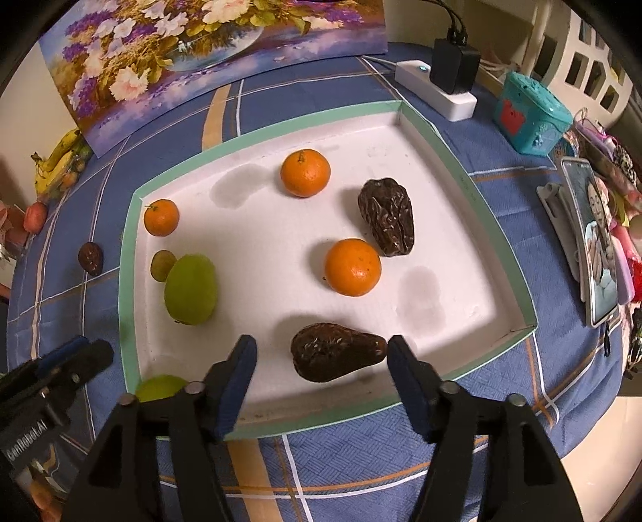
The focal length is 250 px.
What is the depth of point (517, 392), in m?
0.124
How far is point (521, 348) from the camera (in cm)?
13.5
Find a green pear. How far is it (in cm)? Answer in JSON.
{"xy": [159, 388], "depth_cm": 12.7}
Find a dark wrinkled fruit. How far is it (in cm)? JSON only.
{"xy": [386, 217], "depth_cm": 15.0}
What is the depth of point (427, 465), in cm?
11.8
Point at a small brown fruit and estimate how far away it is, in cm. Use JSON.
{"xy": [161, 265], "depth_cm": 16.7}
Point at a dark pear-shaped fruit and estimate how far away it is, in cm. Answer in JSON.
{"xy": [337, 351], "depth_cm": 12.2}
